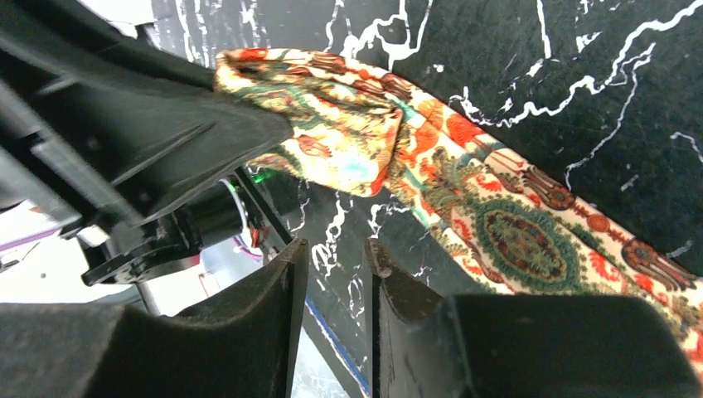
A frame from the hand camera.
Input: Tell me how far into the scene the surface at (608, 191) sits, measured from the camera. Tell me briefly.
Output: Looks like 0.109 metres.
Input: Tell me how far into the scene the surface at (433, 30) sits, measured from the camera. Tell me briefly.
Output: Looks like 0.138 metres.
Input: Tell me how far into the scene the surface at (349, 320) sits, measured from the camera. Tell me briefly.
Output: Looks like 0.298 metres.
